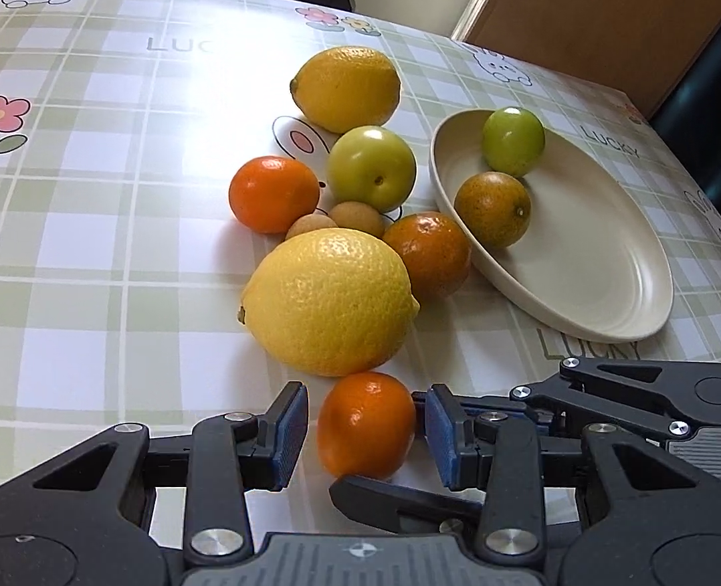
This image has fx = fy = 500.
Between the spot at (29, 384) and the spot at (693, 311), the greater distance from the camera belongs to the spot at (693, 311).
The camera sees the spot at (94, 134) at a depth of 23.1 centimeters.
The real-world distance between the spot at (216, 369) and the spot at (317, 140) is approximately 16.1 centimeters.
